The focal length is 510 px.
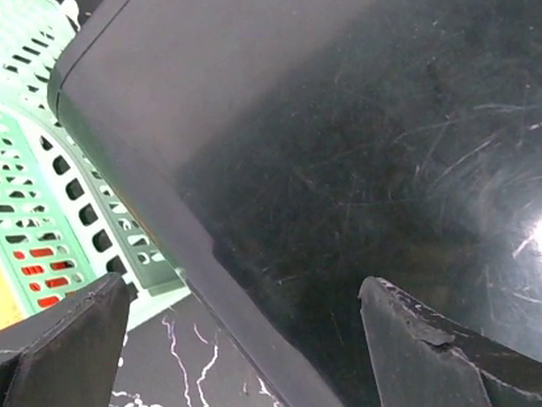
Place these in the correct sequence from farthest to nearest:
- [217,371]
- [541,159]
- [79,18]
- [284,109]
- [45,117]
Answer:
[79,18], [217,371], [45,117], [284,109], [541,159]

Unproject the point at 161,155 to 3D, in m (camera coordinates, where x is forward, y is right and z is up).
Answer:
(0.177, -0.038, 0.017)

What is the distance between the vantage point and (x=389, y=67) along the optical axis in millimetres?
155

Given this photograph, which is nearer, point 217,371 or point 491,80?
point 491,80

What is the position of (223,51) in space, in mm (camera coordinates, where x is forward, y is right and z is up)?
(169, -16, 50)

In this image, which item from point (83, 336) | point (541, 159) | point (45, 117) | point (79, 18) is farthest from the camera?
point (79, 18)

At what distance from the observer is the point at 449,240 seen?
0.150 meters

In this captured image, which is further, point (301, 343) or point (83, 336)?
point (301, 343)

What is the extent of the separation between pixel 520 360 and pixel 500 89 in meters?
0.086

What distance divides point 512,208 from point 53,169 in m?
0.350

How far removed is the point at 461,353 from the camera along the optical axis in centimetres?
8.8

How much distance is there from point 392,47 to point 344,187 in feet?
0.144

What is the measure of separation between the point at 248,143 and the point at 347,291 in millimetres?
57

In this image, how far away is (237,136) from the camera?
0.168 metres

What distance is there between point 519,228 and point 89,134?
147mm

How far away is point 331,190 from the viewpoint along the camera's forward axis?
0.160 m

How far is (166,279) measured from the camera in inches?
12.25

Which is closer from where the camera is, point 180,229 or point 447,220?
point 447,220

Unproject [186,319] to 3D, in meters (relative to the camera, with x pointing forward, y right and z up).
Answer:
(0.373, -0.063, -0.086)

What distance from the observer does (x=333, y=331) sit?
16.0 centimetres

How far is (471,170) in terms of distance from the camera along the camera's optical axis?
0.148m

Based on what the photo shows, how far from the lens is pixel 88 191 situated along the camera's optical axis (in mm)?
296

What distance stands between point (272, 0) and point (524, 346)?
0.420ft
